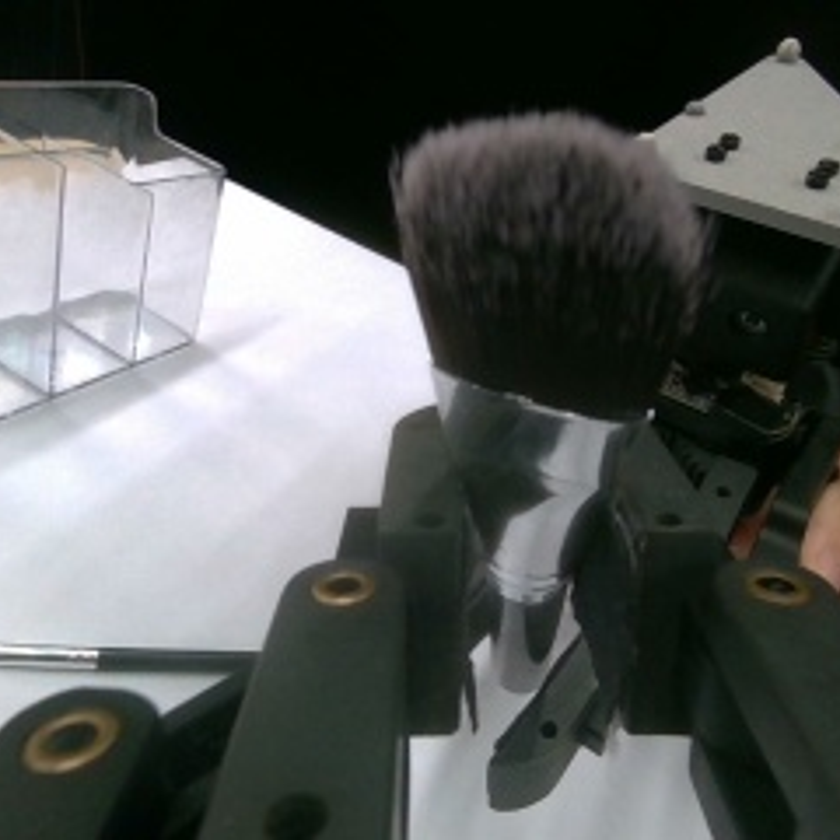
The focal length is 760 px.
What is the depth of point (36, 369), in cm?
27.8
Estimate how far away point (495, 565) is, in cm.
9.4
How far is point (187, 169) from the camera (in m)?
0.319
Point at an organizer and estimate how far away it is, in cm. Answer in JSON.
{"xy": [19, 211], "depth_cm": 23.7}
